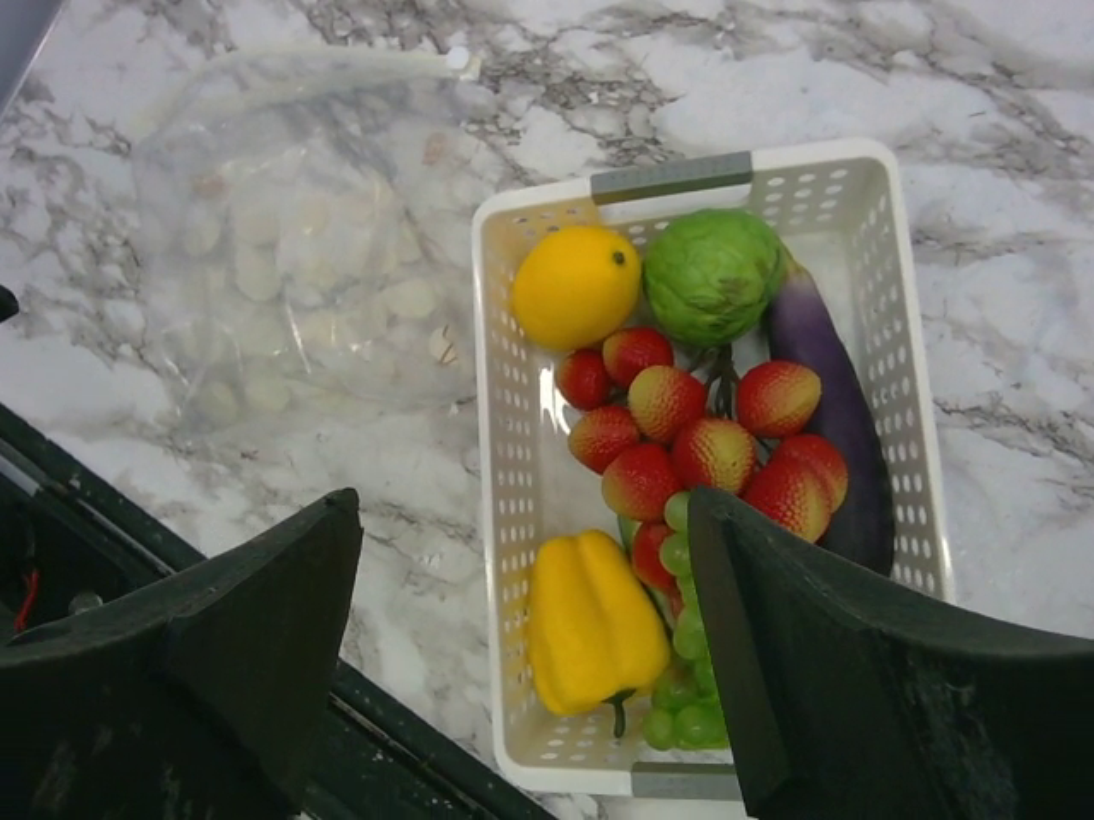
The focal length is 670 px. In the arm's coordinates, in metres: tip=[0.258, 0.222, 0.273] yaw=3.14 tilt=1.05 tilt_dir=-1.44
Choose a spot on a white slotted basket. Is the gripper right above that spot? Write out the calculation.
White slotted basket: at (829, 195)
Spot straight below the gripper: (623, 513)
Gap right in the picture ≈ 0.109 m
Gap up in the picture ≈ 0.162 m
Picture right, in the arm's axes = (cos(yaw), sin(yaw)) = (cos(3.14), sin(3.14)) = (-1.000, 0.002)
Picture up, in the arm's axes = (-sin(yaw), cos(yaw)) = (-0.002, -1.000)
Move = gap right · picture right + gap up · picture up = 0.109 · (-1.000, 0.002) + 0.162 · (-0.002, -1.000) = (-0.109, -0.162) m
Goal = tip + move = (0.258, 0.222) + (-0.109, -0.162) = (0.149, 0.060) m
Length of the move = √((-0.109)² + (-0.162)²) = 0.195 m
Lined up (within 0.02 m)? 0.195 ≥ 0.02, so no
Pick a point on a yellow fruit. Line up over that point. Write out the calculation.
Yellow fruit: at (578, 281)
Spot straight below the gripper: (623, 513)
Gap right in the picture ≈ -0.020 m
Gap up in the picture ≈ 0.117 m
Picture right, in the arm's axes = (cos(yaw), sin(yaw)) = (cos(3.14), sin(3.14)) = (-1.000, 0.002)
Picture up, in the arm's axes = (-sin(yaw), cos(yaw)) = (-0.002, -1.000)
Move = gap right · picture right + gap up · picture up = -0.020 · (-1.000, 0.002) + 0.117 · (-0.002, -1.000) = (0.020, -0.117) m
Goal = tip + move = (0.258, 0.222) + (0.020, -0.117) = (0.278, 0.105) m
Length of the move = √(0.020² + (-0.117)²) = 0.119 m
Lined up before moving (within 0.02 m)? 0.119 ≥ 0.02, so no
